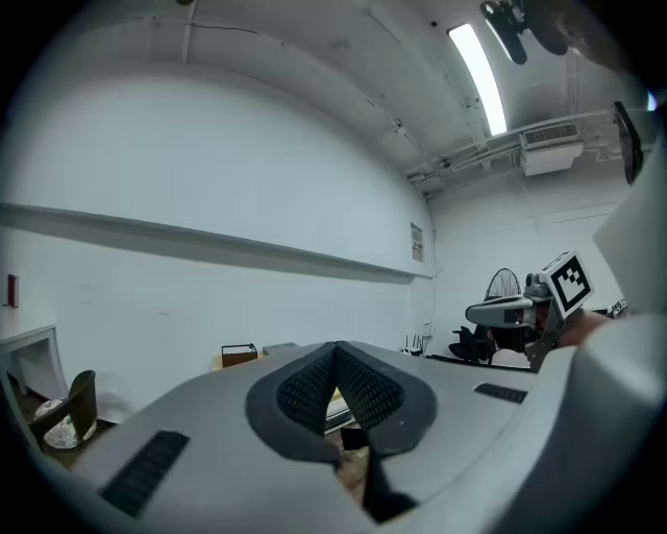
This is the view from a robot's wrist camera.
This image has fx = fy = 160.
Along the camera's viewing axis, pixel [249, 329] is 38.0 inches out.
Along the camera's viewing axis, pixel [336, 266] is 57.6 inches out.
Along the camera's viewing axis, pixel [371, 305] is 67.6 inches out.
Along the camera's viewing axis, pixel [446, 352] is 86.7 inches out.
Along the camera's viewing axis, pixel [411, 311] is 88.6 inches out.
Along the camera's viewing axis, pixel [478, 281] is 79.7 inches out.
